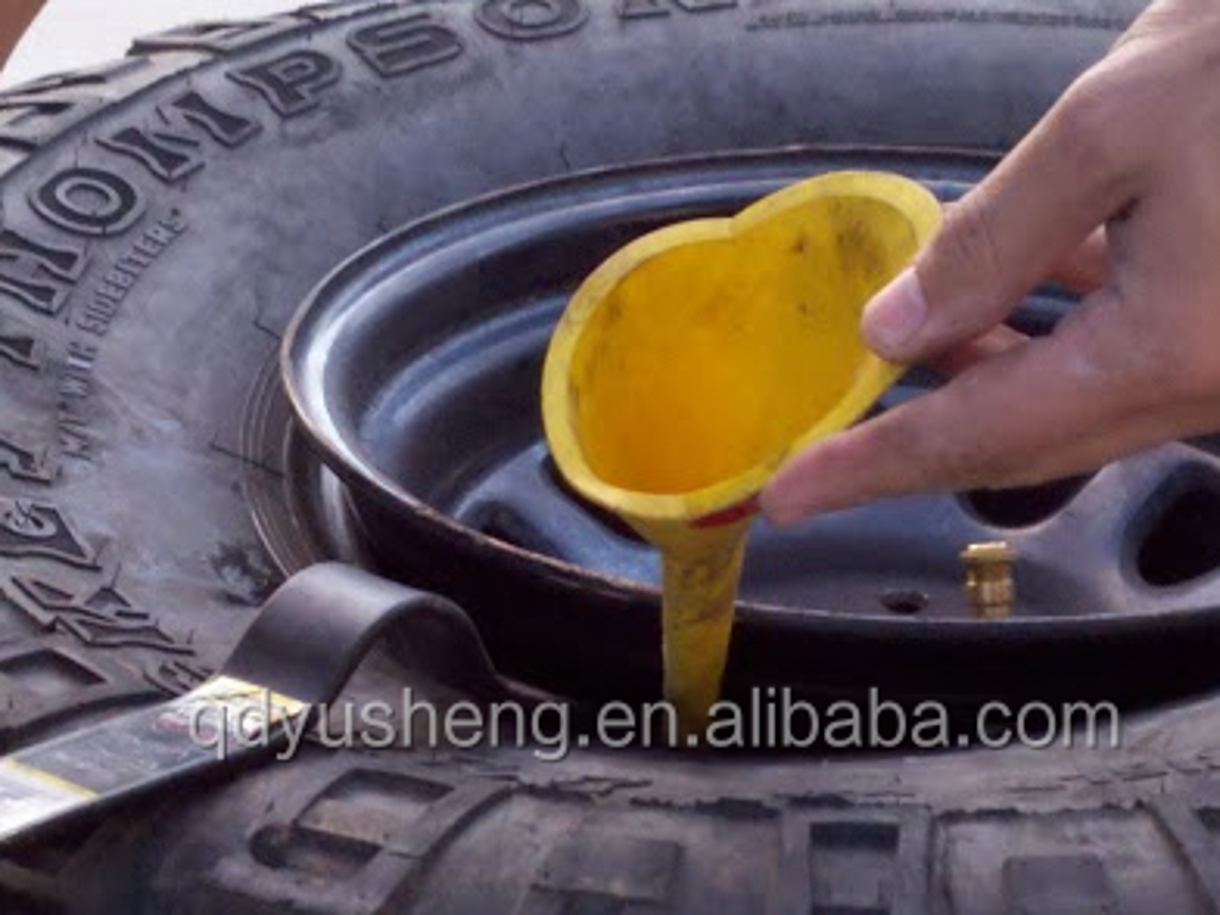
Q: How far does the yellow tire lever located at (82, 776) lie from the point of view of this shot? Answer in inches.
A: 35.6 inches
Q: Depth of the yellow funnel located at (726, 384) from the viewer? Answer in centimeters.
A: 110.0 centimeters
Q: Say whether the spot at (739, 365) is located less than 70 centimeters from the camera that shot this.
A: no
